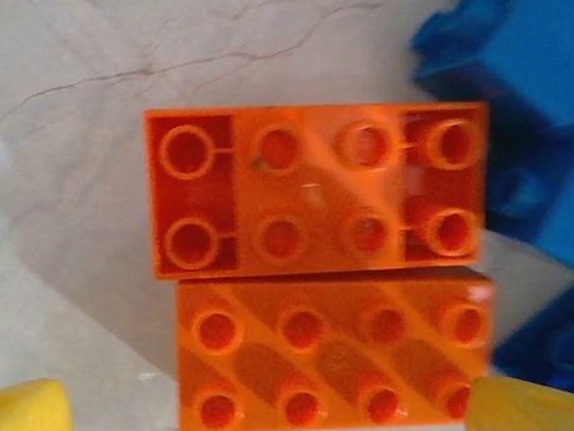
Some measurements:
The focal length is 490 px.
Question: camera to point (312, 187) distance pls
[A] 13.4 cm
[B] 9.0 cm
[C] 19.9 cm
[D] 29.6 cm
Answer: [B] 9.0 cm

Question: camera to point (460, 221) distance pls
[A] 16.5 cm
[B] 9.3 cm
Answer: [B] 9.3 cm

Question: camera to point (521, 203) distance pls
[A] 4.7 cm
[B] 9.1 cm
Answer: [B] 9.1 cm

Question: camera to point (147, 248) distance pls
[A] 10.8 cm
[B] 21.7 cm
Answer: [A] 10.8 cm

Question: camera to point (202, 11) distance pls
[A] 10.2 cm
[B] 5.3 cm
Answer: [A] 10.2 cm

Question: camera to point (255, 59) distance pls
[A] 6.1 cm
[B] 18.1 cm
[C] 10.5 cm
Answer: [C] 10.5 cm

